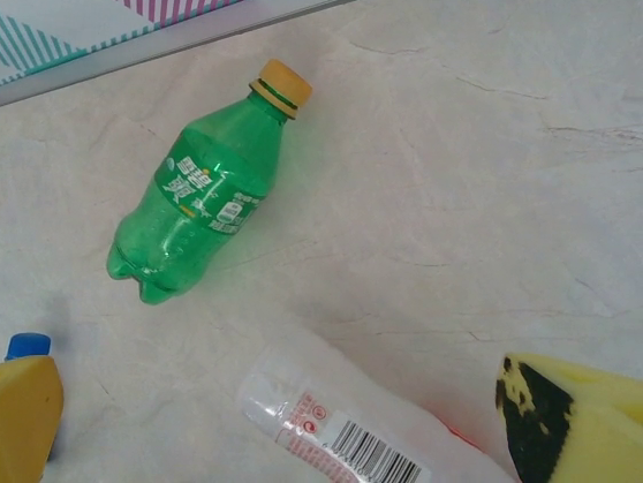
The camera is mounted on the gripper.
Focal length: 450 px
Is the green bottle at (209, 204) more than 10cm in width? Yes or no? No.
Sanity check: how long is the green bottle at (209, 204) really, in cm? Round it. About 15cm.
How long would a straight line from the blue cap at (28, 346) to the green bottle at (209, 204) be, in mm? About 228mm.
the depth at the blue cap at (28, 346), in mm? About 354mm.
